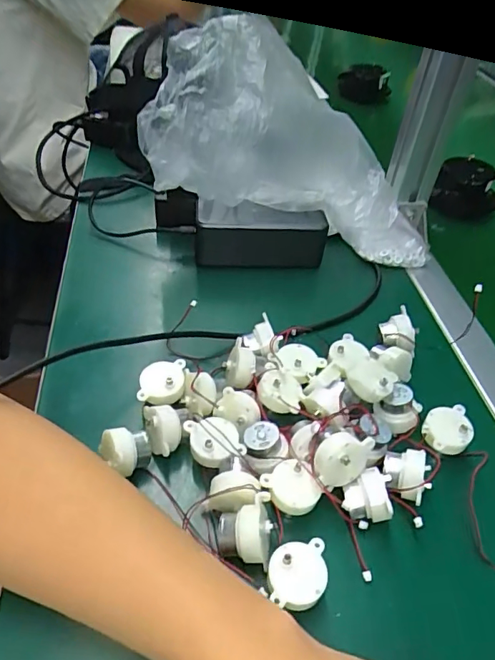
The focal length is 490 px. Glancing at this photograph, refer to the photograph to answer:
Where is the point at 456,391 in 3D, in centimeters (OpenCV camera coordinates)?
(15.5, 4.5, 36.4)

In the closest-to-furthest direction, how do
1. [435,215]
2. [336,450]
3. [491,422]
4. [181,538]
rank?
[181,538] < [336,450] < [491,422] < [435,215]

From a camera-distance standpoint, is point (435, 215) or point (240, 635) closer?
point (240, 635)

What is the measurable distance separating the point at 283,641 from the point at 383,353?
22.4 cm

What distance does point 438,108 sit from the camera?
0.487 metres

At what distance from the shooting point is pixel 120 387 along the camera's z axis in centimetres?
38.2

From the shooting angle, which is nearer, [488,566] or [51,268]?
[488,566]

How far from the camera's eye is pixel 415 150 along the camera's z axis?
1.710ft

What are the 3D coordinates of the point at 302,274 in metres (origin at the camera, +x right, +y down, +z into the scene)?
(0.057, -0.057, 0.508)

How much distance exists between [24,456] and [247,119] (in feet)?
1.025

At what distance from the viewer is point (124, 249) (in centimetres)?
52.6

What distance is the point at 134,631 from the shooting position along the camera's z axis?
23.3cm

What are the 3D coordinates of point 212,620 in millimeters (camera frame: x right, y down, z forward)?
(-16, 130, 220)

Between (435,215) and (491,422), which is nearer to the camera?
(491,422)

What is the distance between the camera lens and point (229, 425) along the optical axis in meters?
0.334

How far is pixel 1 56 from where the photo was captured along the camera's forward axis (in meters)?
0.792

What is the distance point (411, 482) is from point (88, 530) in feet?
0.639

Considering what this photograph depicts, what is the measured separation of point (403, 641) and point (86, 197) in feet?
1.706

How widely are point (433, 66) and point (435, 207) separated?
0.184 meters

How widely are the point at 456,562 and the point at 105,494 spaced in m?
0.215

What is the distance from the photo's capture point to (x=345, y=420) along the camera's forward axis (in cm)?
32.8

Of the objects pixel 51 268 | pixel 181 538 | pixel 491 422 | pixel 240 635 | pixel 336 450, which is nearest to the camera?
pixel 240 635

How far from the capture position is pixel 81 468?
27.8 cm
